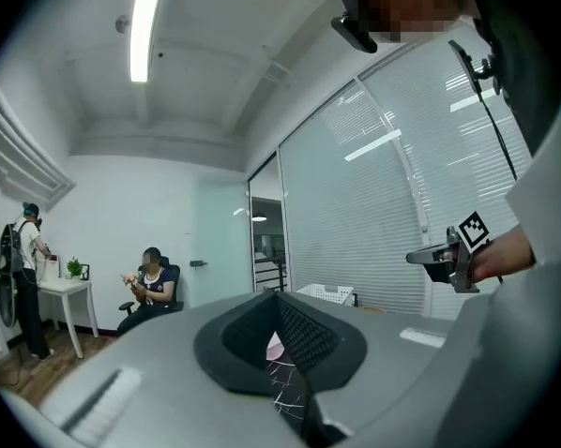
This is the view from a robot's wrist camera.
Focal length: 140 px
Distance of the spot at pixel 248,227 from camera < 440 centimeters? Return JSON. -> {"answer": true}
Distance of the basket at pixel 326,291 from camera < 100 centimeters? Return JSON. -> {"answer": true}
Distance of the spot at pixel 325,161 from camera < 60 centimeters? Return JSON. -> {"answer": false}
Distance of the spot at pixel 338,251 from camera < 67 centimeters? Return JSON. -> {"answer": false}
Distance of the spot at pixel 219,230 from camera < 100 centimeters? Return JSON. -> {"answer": false}
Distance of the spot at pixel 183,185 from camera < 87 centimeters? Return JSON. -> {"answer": false}
